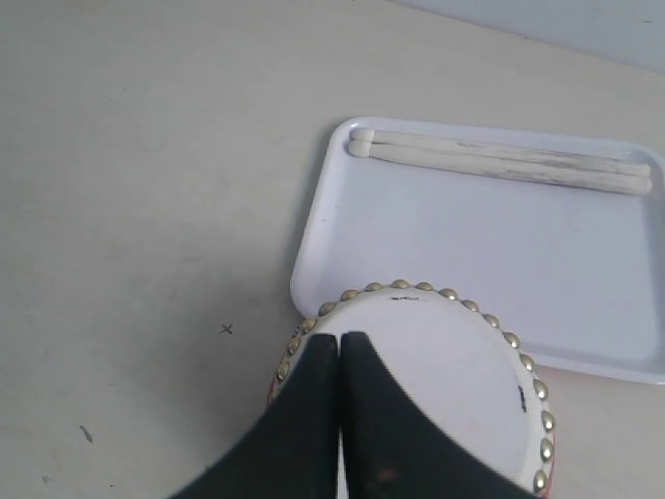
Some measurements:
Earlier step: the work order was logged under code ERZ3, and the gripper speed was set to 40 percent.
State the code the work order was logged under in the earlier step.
The work order was logged under code ERZ3.

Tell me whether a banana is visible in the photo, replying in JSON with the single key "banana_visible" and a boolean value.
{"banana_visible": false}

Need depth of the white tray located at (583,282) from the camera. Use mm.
361

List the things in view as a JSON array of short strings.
["round white-topped object with metallic studs", "white rectangular tray", "pale sticks", "dark gripper", "light-coloured surface"]

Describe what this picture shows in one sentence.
A dark gripper reaches in from the bottom edge over a round white-topped object rimmed with metallic studs, beside a white tray holding pale sticks on a plain, light-coloured surface.

